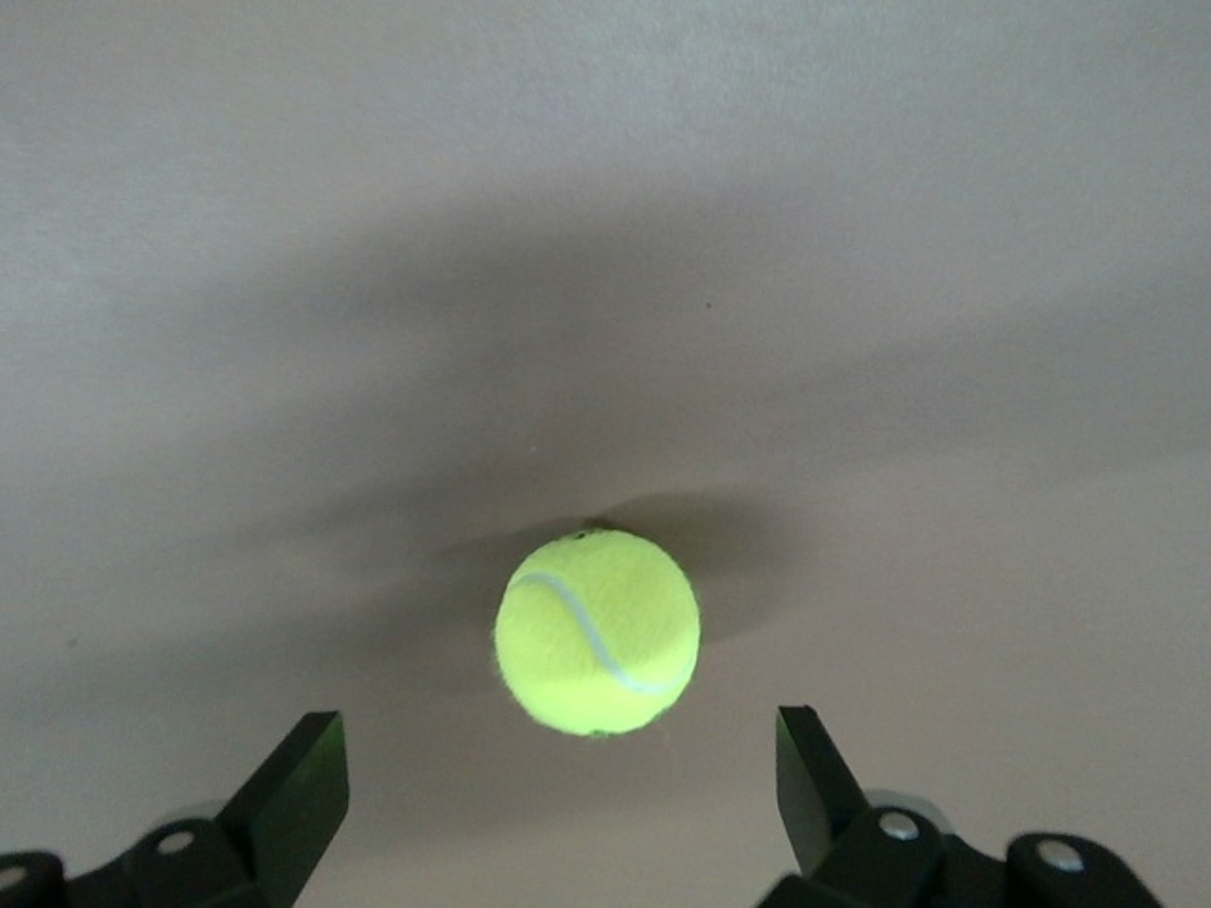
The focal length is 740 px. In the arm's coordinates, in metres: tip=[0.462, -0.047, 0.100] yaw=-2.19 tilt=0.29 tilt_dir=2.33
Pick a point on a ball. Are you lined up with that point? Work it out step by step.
Ball: pixel (595, 634)
Spot straight below the gripper: (586, 548)
Gap right in the picture ≈ 0.004 m
Gap up in the picture ≈ -0.017 m
Picture right, in the arm's axes = (cos(yaw), sin(yaw)) = (cos(-2.19), sin(-2.19)) = (-0.580, -0.814)
Picture up, in the arm's axes = (-sin(yaw), cos(yaw)) = (0.814, -0.580)
Move = gap right × picture right + gap up × picture up = 0.004 × (-0.580, -0.814) + (-0.017) × (0.814, -0.580) = (-0.016, 0.007) m
Target = tip + move = (0.462, -0.047) + (-0.016, 0.007) = (0.446, -0.040) m
Distance to move = √((-0.016)² + 0.007²) = 0.017 m
Lined up (within 0.02 m)? 0.017 < 0.02, so yes
